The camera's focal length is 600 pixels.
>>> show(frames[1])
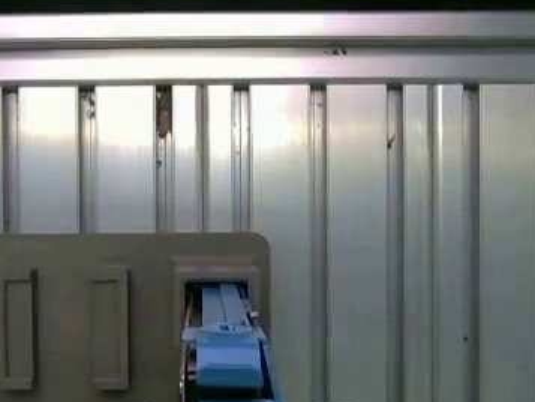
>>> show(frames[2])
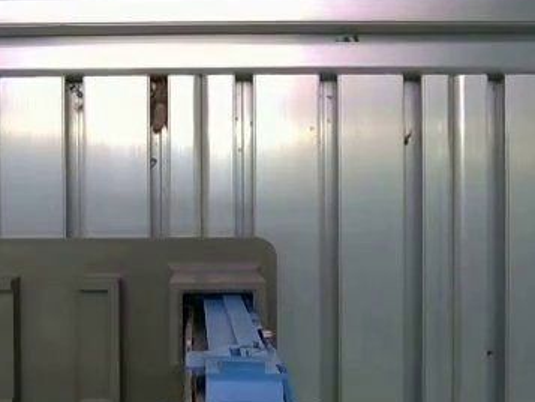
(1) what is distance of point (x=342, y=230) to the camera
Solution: 0.286 m.
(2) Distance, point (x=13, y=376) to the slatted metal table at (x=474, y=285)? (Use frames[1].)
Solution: 0.241 m.
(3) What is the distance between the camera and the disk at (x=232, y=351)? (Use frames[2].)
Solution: 0.152 m.
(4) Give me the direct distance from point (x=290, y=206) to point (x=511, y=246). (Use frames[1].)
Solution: 0.118 m.
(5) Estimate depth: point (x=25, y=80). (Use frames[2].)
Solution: 0.269 m.
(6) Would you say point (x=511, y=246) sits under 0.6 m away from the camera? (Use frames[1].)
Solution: Yes.
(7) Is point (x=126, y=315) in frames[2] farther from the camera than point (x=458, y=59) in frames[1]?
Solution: No.
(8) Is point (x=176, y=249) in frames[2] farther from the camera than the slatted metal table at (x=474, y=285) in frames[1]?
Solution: No.
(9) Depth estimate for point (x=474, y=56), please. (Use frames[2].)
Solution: 0.292 m.
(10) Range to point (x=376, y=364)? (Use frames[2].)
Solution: 0.289 m.
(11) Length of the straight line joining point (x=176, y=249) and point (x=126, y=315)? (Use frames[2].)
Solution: 0.037 m.
